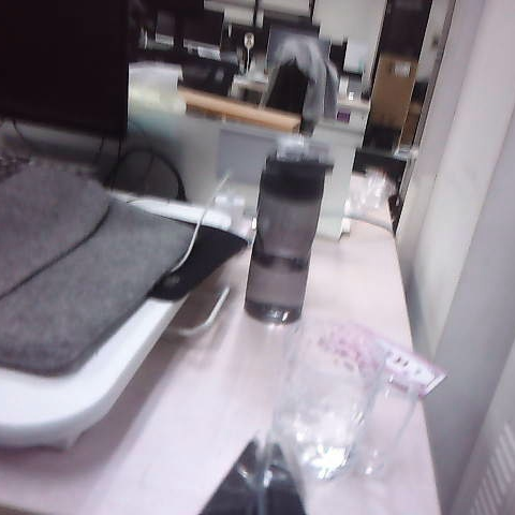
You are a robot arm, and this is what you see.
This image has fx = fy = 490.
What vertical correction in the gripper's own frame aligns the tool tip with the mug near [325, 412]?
The up/down move of the end effector in its own frame that lines it up with the mug near [325, 412] is 7.2 inches down.

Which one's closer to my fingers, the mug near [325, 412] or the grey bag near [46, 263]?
That would be the mug.

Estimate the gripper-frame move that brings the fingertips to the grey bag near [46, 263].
It's 9.3 inches to the left, 5.7 inches down and 13.0 inches forward.

